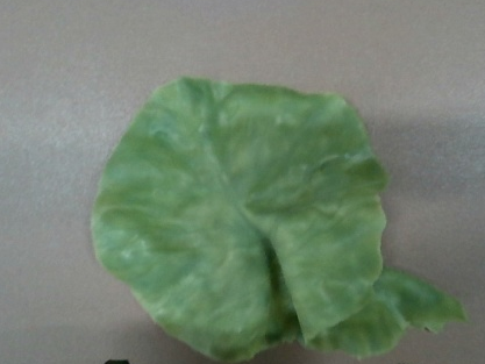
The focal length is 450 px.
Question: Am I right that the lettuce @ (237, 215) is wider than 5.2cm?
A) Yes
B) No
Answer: A

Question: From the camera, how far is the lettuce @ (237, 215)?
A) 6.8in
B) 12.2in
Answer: A

